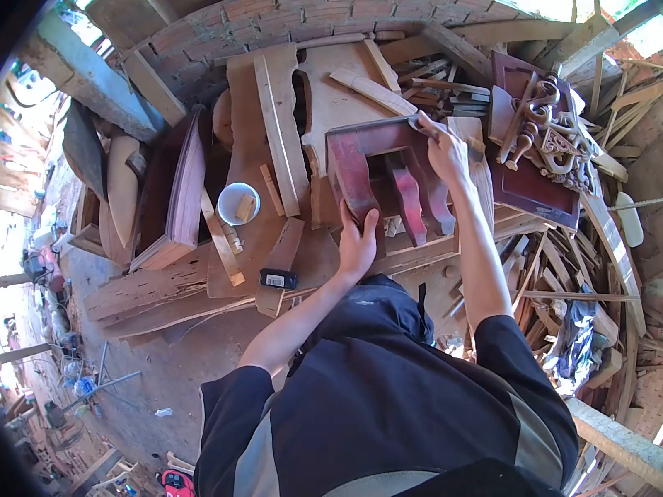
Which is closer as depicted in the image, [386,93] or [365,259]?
[365,259]

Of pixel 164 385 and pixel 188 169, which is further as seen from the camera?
pixel 164 385

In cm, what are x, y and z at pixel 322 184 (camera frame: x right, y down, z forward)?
(-2.8, -18.8, 73.2)

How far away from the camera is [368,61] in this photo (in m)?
0.79

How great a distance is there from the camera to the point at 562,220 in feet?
2.06

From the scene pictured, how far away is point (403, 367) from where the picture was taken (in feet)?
0.97

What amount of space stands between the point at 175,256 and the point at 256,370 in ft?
1.79

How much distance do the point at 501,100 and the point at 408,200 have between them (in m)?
0.54

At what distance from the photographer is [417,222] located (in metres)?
0.64

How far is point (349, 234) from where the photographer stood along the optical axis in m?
0.49

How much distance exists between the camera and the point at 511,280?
1.58 metres

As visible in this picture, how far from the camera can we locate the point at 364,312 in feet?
1.81

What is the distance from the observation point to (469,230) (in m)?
0.41

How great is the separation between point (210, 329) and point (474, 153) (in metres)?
1.78

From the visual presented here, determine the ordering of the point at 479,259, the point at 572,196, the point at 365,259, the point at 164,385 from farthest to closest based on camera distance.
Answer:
the point at 164,385 > the point at 572,196 > the point at 365,259 > the point at 479,259

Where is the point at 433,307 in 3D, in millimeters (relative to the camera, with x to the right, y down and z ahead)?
(716, 421, 1664)

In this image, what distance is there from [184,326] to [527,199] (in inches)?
62.97

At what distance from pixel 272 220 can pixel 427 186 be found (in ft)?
1.45

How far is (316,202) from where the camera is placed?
2.372ft

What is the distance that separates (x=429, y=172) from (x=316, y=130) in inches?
16.69

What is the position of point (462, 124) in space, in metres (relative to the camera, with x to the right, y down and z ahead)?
(0.410, -0.402, 0.665)

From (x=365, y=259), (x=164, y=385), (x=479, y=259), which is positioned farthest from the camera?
(x=164, y=385)

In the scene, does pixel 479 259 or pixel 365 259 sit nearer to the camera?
pixel 479 259
